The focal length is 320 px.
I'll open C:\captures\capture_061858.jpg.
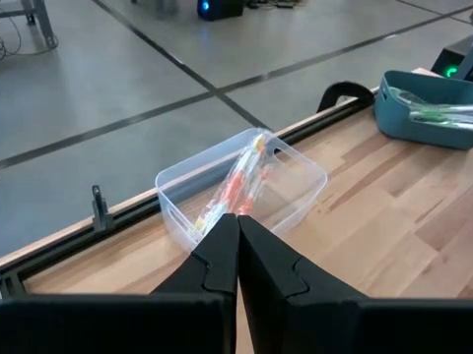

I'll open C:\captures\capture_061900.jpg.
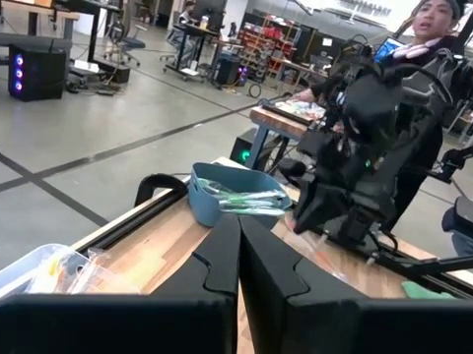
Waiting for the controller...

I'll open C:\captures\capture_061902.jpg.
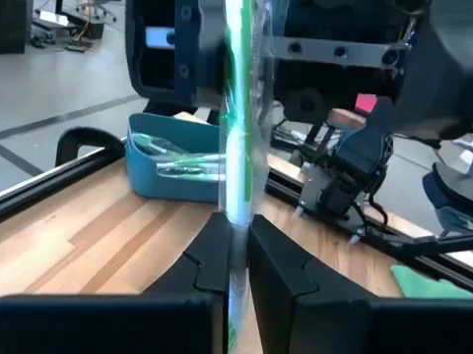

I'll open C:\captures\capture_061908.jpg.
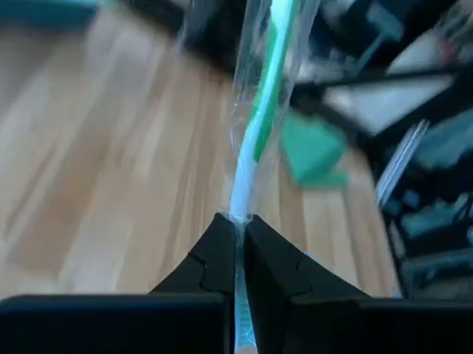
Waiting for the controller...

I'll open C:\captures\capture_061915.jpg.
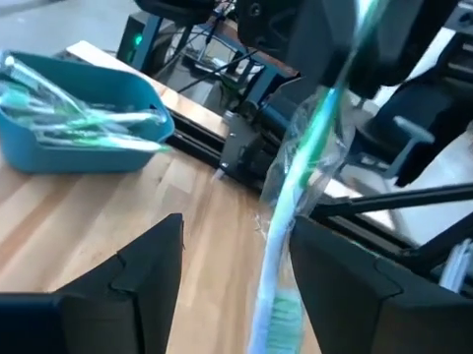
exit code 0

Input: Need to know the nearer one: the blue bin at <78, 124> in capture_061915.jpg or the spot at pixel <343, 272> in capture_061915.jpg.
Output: the spot at pixel <343, 272> in capture_061915.jpg
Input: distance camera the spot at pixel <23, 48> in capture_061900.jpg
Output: 2803 millimetres
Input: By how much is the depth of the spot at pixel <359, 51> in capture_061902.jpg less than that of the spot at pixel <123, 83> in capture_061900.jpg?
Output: 4435 millimetres
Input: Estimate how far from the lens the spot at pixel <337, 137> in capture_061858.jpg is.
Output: 631 millimetres
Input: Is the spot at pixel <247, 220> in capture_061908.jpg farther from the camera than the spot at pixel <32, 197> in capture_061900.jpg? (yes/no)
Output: no
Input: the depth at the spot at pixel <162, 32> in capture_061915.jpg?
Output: 1787 millimetres
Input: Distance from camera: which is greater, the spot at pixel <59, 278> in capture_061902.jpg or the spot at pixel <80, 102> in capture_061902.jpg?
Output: the spot at pixel <80, 102> in capture_061902.jpg
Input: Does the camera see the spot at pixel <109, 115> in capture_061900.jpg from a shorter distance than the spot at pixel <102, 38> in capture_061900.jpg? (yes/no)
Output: yes
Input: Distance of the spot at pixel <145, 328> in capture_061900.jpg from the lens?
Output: 34 millimetres
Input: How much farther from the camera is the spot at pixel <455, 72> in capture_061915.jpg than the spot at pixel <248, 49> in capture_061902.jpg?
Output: 67 millimetres
